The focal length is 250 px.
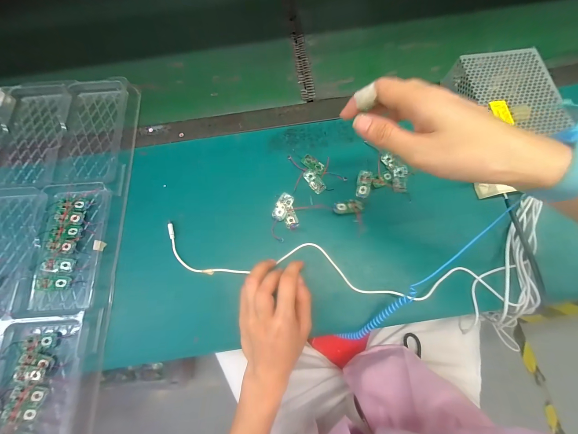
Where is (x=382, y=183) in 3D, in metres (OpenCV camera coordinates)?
(0.132, -0.048, 0.348)

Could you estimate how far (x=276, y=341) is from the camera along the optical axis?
10.01 inches

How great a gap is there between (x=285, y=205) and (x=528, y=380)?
3.915 feet

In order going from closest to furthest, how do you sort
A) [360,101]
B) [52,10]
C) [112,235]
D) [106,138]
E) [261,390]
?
[360,101] → [261,390] → [112,235] → [106,138] → [52,10]

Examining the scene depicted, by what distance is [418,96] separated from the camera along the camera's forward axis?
179 millimetres

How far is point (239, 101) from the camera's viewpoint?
0.409 m

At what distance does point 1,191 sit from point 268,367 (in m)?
0.458

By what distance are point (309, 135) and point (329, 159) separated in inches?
2.04

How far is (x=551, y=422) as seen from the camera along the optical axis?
2.781 feet

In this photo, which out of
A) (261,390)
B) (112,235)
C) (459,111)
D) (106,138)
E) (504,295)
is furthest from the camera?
(106,138)

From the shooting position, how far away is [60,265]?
324 millimetres

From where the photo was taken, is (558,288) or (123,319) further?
(558,288)

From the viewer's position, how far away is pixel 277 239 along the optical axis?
1.088 feet

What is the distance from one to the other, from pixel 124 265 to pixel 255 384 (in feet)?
0.748

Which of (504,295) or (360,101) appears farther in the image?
(504,295)

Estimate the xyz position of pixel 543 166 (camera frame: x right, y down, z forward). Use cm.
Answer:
(15.8, -3.1, 15.4)

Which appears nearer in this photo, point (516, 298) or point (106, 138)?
point (516, 298)

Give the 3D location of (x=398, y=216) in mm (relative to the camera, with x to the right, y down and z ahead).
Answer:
(151, -1, 340)

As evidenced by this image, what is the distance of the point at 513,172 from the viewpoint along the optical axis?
0.526ft

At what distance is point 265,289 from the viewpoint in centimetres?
26.4

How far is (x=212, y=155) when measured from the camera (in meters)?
0.377

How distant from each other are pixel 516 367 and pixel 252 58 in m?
1.320

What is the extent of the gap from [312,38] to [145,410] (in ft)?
4.440
